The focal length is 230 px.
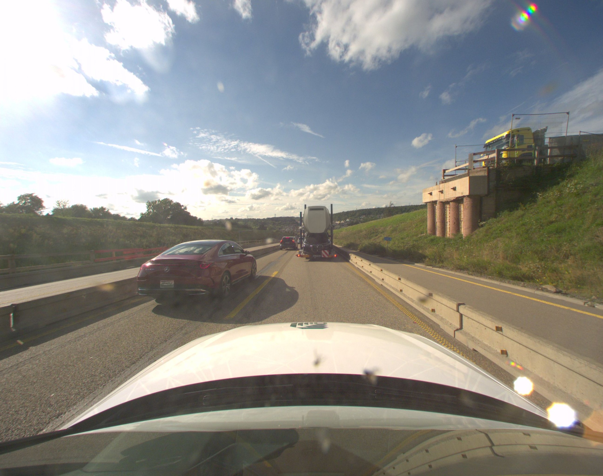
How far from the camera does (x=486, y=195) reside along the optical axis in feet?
48.9

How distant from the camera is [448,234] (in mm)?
17968

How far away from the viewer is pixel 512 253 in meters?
9.93

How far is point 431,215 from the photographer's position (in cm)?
1988

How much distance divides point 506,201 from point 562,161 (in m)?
4.72

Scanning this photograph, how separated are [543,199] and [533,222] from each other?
277 cm

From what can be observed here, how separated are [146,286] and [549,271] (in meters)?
10.9

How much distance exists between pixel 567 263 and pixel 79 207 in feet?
311

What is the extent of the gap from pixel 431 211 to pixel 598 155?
9.34 meters

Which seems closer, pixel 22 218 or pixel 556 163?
pixel 556 163

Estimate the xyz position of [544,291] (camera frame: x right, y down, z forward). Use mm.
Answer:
(5944, 1348, 5619)

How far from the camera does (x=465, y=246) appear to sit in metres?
13.8

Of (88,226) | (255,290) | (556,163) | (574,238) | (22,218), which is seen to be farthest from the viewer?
(88,226)

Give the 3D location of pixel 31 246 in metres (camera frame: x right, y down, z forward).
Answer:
(-42.95, 1.53, 35.32)

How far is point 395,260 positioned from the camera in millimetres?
13977

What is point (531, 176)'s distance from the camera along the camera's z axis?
47.2 feet

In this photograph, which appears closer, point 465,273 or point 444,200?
point 465,273

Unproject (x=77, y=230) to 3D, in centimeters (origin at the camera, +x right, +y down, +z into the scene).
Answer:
(-4676, -115, 4617)

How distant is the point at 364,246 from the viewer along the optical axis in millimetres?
22006

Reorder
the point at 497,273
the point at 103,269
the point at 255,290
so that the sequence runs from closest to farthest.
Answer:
the point at 255,290 → the point at 497,273 → the point at 103,269

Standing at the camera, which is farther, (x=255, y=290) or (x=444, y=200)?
(x=444, y=200)

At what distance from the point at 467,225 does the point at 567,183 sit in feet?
16.6

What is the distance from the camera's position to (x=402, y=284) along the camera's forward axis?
5.51m
